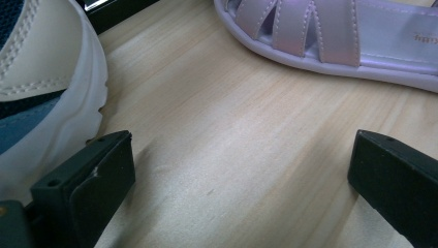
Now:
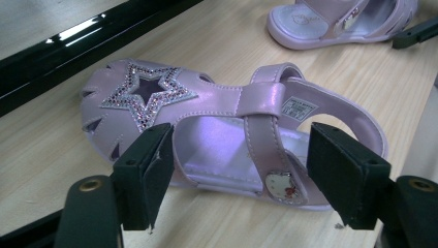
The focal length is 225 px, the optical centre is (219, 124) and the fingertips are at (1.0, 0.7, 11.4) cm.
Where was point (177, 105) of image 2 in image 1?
out of view
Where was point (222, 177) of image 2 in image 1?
[389, 59]
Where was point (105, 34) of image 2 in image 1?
out of view
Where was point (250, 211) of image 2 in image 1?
[422, 108]
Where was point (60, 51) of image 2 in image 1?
out of view
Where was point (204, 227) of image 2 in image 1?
[365, 122]
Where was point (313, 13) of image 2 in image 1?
out of view
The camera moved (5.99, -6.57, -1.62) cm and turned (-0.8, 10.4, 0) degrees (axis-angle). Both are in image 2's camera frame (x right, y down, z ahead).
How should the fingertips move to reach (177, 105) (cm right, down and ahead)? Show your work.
In image 1: out of view, so can't triangulate
Estimated depth ≈ 9.5 cm
Right of the camera = (x - centre x) · depth / focal length = (177 - 219) · 9.5 / 225 = -1.8 cm
Down from the camera = (y - centre y) · depth / focal length = (105 - 124) · 9.5 / 225 = -0.8 cm
Offset = (right, down, depth) - fingertips = (-1.8, -0.8, 9.5) - (1.0, 0.7, 11.4) = (-2.8, -1.5, -1.9) cm
Would closing now pinch that exact spot? no
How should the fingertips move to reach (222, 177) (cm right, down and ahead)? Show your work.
In image 1: (389, 59)
Lens distortion: small
Without the rotation = (389, 59) rotated by (0.8, -10.4, 0) degrees = (333, 63)
Disparity in y = 63 - 177 = -114 px
Pixels from centre = 63 - 124 = -61 px
Depth = (focal length · move down - pixels from centre · move ahead) / disparity = (225 · (-6.57) - (-61) · (-1.62)) / (-114) = (-1478.25 - 98.82) / (-114) = -1577.07 / (-114) = 13.8 cm
Right of the camera = (x - centre x) · depth / focal length = (222 - 219) · 13.8 / 225 = 0.2 cm
Down from the camera = (y - centre y) · depth / focal length = (177 - 124) · 13.8 / 225 = 3.3 cm
Offset = (right, down, depth) - fingertips = (0.2, 3.3, 13.8) - (1.0, 0.7, 11.4) = (-0.8, 2.6, 2.4) cm
Would closing now pinch that exact spot? no
